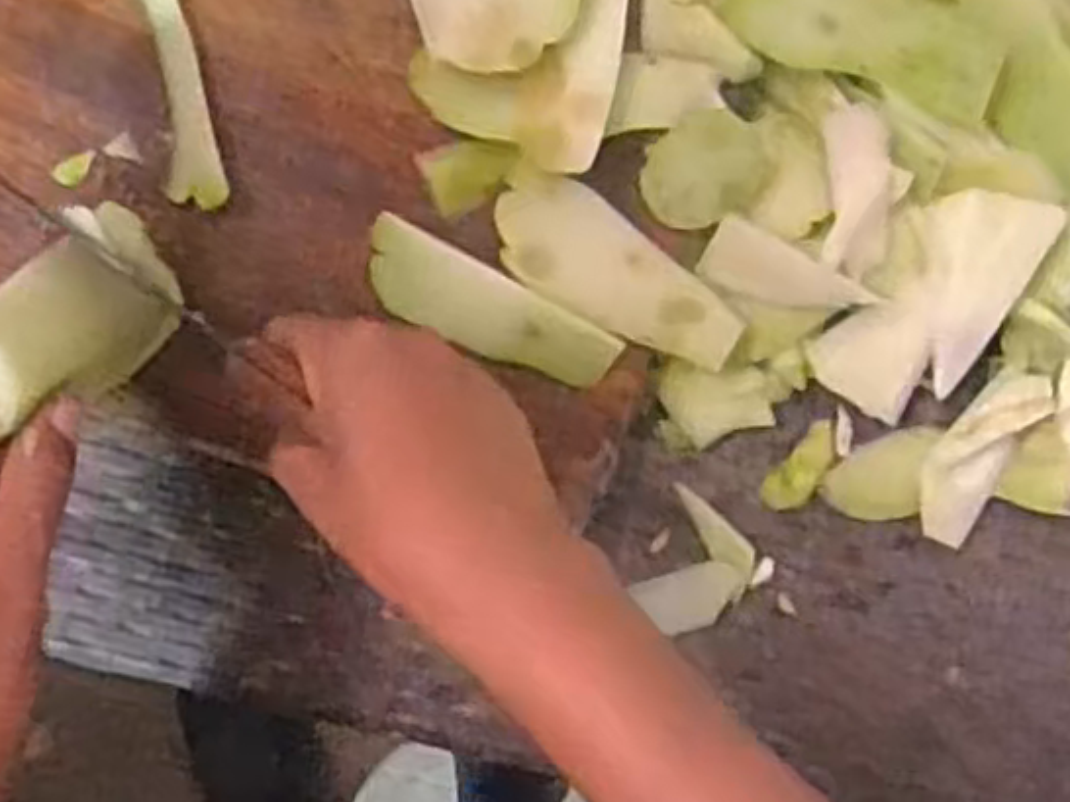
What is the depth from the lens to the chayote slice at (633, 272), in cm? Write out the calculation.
Opposite edges: (495, 200), (736, 345)
True span across the line of sight ≈ 11.2 cm
Apparent span = √((736 − 495)² + (345 − 200)²) = 281 px
Focal length ≈ 1310 px
Distance = focal length × true span ÷ apparent span = 1310 × 11.2 ÷ 281 = 52.2 cm
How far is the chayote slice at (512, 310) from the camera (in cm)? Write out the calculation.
Opposite edges: (370, 235), (613, 365)
True span across the line of sight ≈ 10.8 cm
Apparent span = √((613 − 370)² + (365 − 235)²) = 276 px
Distance = focal length × true span ÷ apparent span = 1310 × 10.8 ÷ 276 = 51.3 cm
